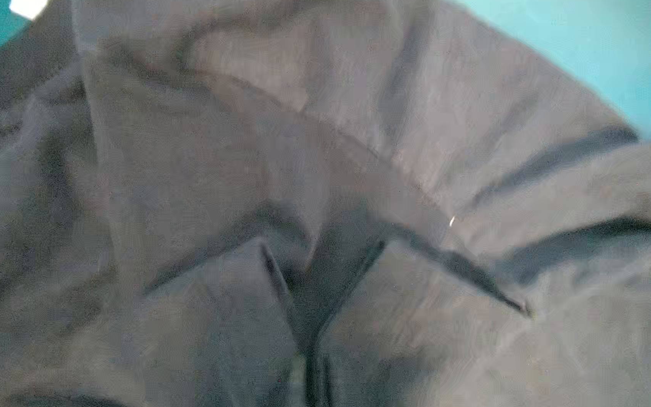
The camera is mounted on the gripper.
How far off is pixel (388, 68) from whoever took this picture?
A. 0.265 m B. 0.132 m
B. 0.132 m
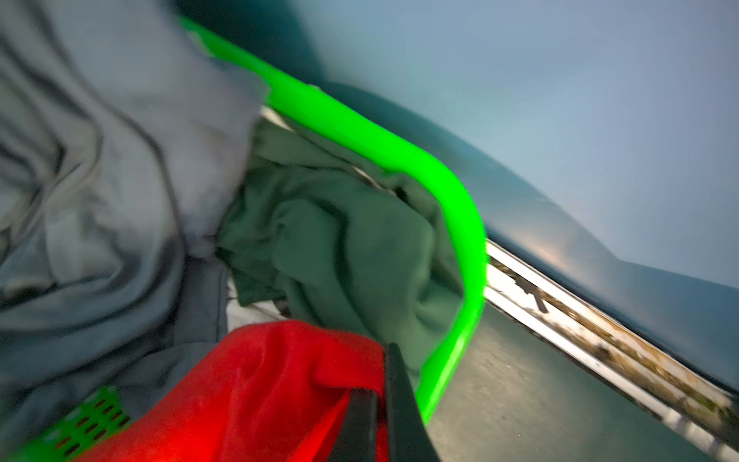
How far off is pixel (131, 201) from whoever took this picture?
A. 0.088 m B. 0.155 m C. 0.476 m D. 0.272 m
B. 0.155 m
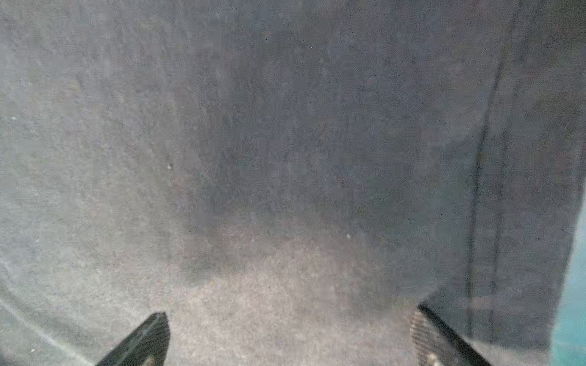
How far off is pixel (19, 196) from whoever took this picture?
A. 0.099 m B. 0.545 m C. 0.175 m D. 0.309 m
A. 0.099 m
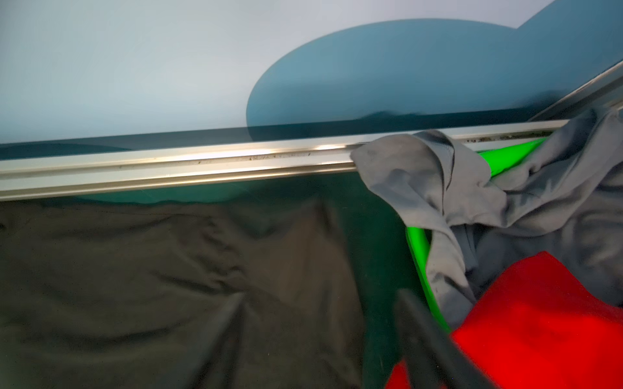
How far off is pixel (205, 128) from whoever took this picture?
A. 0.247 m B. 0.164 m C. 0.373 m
A. 0.247 m
